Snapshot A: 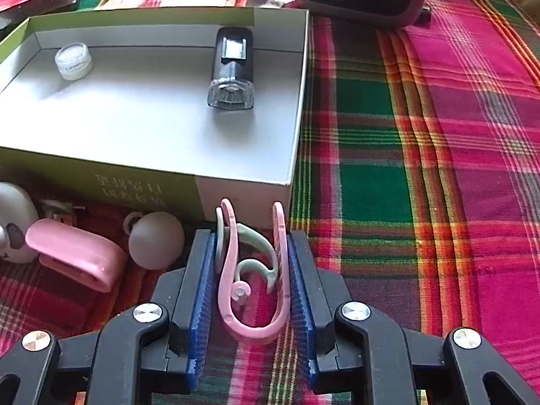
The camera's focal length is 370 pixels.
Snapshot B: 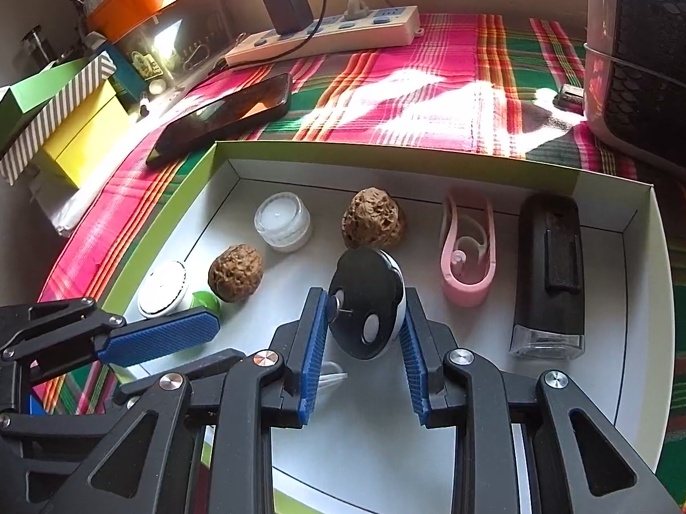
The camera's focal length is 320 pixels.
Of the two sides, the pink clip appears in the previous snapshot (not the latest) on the left.
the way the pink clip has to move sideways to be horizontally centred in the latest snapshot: left.
